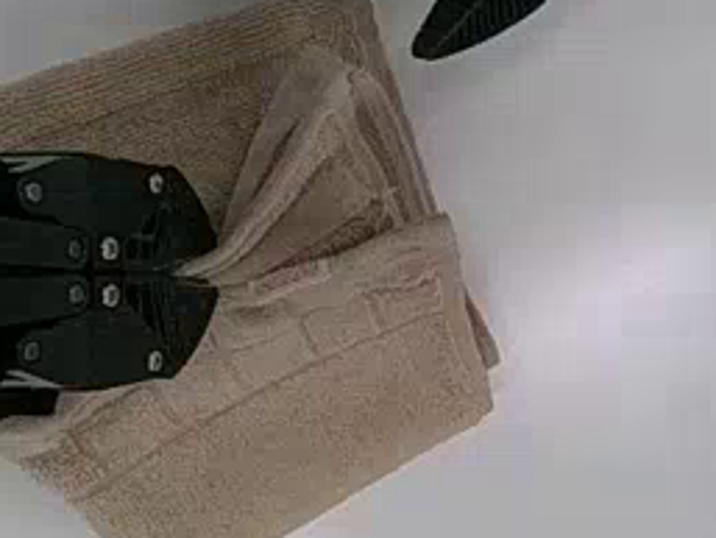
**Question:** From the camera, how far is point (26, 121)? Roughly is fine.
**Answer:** 228 mm.

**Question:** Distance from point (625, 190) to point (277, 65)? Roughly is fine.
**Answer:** 207 mm.

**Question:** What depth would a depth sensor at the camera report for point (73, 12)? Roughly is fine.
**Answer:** 234 mm.

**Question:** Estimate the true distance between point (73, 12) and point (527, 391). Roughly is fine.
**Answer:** 287 mm.

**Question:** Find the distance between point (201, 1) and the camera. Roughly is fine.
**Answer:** 245 mm.

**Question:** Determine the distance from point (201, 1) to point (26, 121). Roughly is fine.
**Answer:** 80 mm.

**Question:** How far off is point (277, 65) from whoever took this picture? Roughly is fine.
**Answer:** 249 mm.

